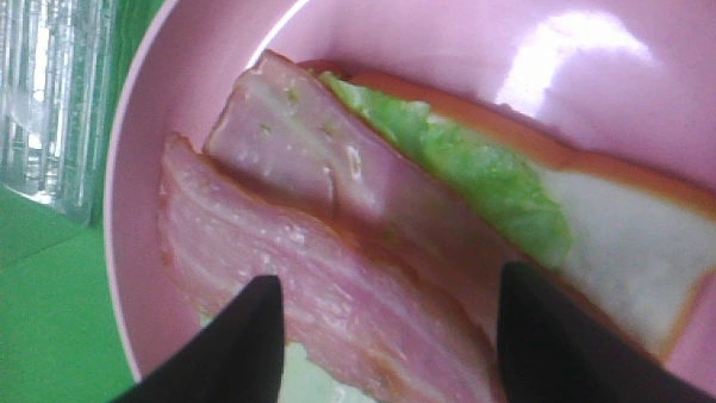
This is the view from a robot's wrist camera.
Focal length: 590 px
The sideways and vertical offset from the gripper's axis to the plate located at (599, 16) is 52 millimetres to the right and 53 millimetres up.
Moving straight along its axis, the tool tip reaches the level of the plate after 42 millimetres.
